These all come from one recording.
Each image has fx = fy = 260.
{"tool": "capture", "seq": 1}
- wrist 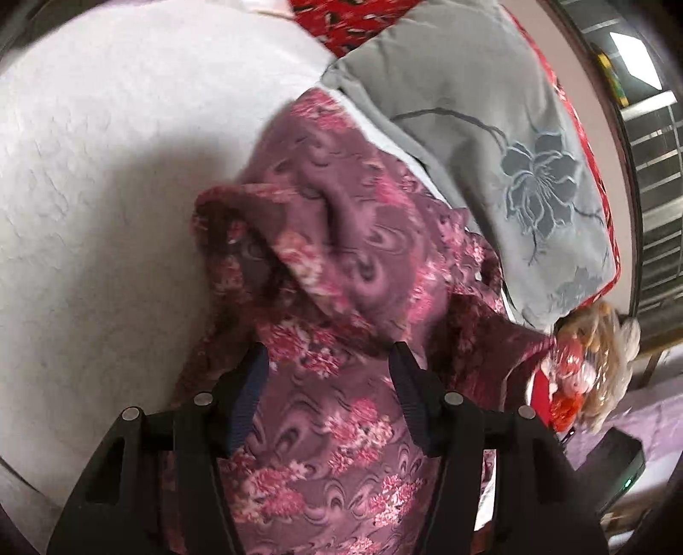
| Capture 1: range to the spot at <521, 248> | 329 millimeters |
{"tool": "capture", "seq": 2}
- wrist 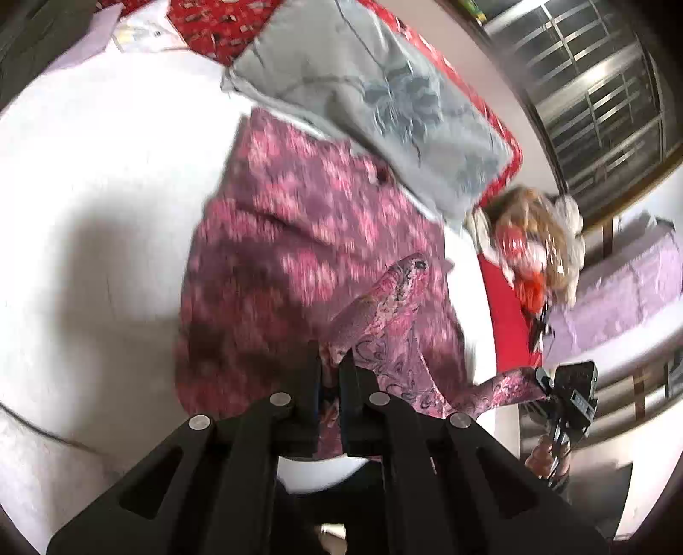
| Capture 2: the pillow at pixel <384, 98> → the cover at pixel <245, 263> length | 379 millimeters |
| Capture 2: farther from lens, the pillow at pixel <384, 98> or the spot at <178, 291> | the pillow at pixel <384, 98> |
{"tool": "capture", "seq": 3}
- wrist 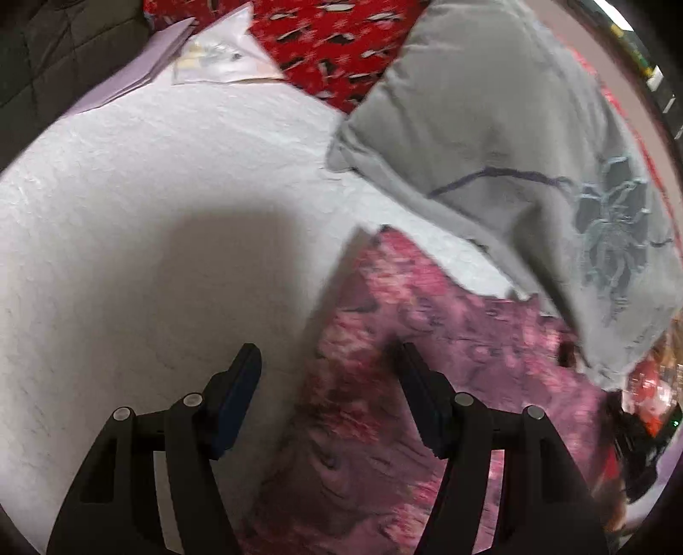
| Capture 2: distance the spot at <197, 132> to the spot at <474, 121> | 531 millimeters |
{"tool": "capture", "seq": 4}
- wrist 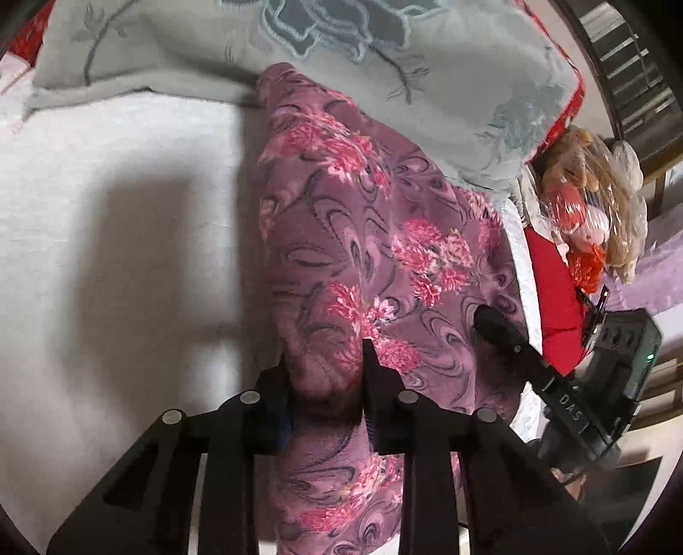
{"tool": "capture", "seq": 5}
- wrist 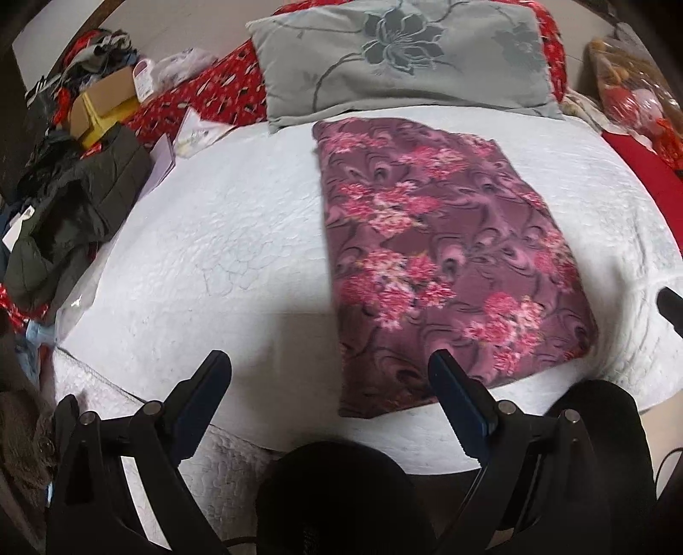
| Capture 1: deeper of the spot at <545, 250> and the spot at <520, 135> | the spot at <545, 250> |
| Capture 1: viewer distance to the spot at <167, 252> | 120 millimeters |
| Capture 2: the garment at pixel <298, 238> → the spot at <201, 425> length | 230 millimeters |
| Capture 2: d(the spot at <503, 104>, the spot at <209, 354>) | 1027 millimeters |
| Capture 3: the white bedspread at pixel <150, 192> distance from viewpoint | 138 millimeters |
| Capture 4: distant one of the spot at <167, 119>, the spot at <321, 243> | the spot at <167, 119> |
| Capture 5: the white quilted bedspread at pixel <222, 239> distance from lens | 250 millimeters |
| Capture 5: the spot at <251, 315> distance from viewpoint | 196 millimeters |
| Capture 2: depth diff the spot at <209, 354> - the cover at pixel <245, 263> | -46 millimeters |
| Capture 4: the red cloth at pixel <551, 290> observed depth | 437 millimeters |
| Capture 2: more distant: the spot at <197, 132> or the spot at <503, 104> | the spot at <503, 104> |
